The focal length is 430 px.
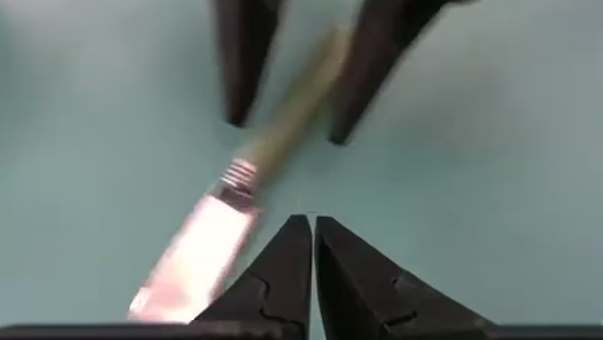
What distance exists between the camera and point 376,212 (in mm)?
158

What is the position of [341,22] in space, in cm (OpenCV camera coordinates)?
(2.1, -7.9, 23.0)

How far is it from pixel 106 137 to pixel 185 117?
34 mm

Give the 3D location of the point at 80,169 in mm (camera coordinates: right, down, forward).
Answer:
(-87, 0, 164)

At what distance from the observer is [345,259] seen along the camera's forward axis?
0.081m

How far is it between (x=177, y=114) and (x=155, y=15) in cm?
7.9

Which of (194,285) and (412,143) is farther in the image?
(412,143)

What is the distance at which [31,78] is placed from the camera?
0.642 ft

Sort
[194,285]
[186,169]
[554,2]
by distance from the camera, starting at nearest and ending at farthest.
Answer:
[194,285], [186,169], [554,2]

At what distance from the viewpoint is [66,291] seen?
13.5 cm

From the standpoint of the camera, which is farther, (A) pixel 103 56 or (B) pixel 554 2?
(B) pixel 554 2

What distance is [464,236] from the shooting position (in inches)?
6.04

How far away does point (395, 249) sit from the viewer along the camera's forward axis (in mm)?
149

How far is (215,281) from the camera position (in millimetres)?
135

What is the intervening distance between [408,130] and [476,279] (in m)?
0.066

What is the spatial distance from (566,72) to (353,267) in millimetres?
187

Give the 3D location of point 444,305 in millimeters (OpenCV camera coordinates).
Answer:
(21, 20, 65)

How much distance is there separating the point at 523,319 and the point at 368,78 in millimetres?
87

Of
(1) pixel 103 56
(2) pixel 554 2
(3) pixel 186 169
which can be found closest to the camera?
(3) pixel 186 169

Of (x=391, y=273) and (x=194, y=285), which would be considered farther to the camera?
(x=194, y=285)

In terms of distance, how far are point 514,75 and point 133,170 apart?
0.176 metres

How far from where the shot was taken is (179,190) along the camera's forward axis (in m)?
0.160

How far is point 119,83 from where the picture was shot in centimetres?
19.5
